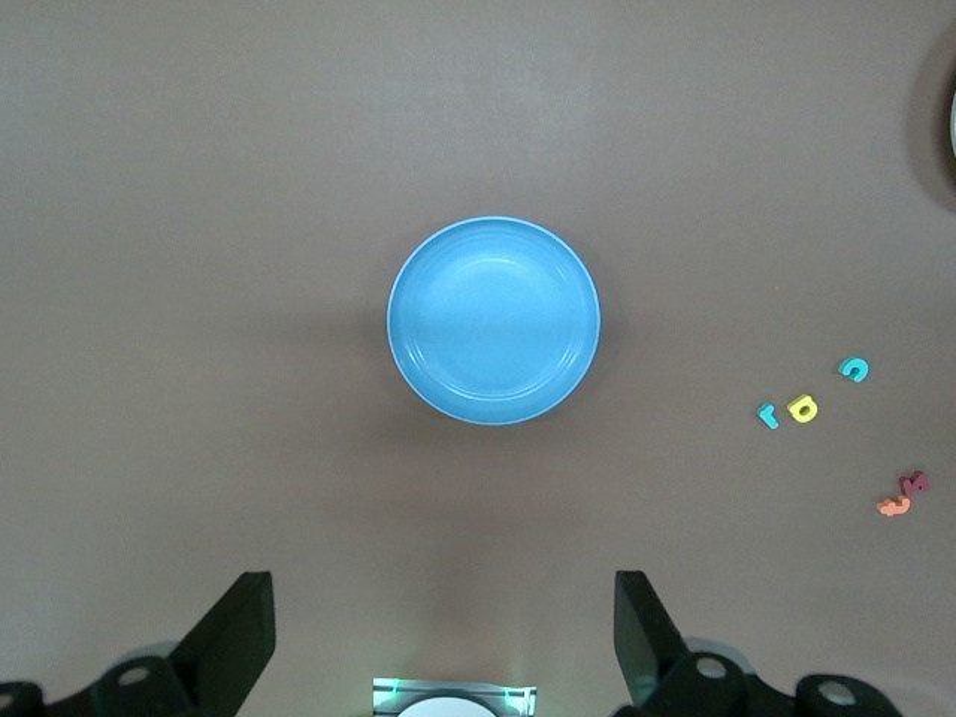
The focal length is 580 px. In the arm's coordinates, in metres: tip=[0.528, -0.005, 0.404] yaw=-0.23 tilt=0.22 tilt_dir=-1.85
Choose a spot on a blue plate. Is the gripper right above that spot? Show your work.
Blue plate: pixel (493, 305)
Spot straight below the gripper: (475, 300)
Offset right in the picture ≈ 0.018 m
Offset up in the picture ≈ -0.006 m
Picture right, in the arm's axes = (cos(yaw), sin(yaw)) = (cos(-0.23), sin(-0.23)) = (0.974, -0.228)
Picture up, in the arm's axes = (-sin(yaw), cos(yaw)) = (0.228, 0.974)
Move = offset right × picture right + offset up × picture up = 0.018 × (0.974, -0.228) + (-0.006) × (0.228, 0.974) = (0.016, -0.010) m
Target = tip + move = (0.528, -0.005) + (0.016, -0.010) = (0.544, -0.015) m
Distance to move = √(0.016² + (-0.010)²) = 0.019 m
Lined up (within 0.02 m)? 0.019 < 0.02, so yes
